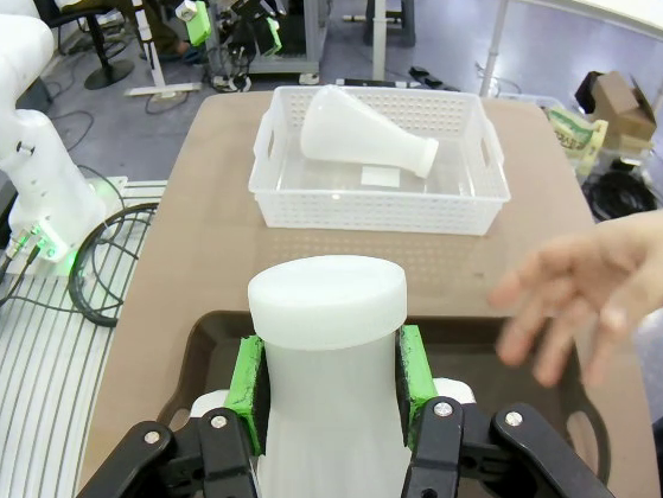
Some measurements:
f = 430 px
Would you say point (145, 417) sits under 600 millimetres away from the camera? Answer yes or no. yes
Would you say point (46, 259) sits under 1000 millimetres away from the camera? Answer yes or no. yes
Would you say point (118, 256) sits under 500 millimetres away from the camera? Answer yes or no. no
Would you say point (206, 24) sits under 100 millimetres away from the camera? Answer yes or no. no
Would you say point (141, 218) sits under 390 millimetres away from the camera? Answer yes or no. no
Would you say point (466, 421) sits under 47 millimetres away from the camera? Answer yes or no. no
How far is point (141, 218) from point (145, 417)? The distance is about 426 millimetres.
